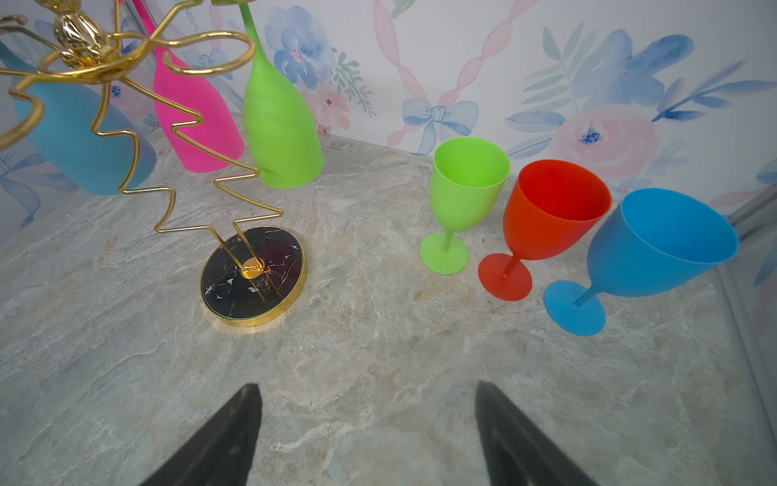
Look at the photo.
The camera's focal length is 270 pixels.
What would it take, sideways and vertically, for the arm to point at the lime-green plastic goblet at 470,171? I need it in centimeters. Answer in a sentence. That's 13.4 centimeters right and 1.0 centimeters up.
if the hand moves 40 centimeters straight ahead, does it still fall short of the lime-green plastic goblet at 470,171 Nope
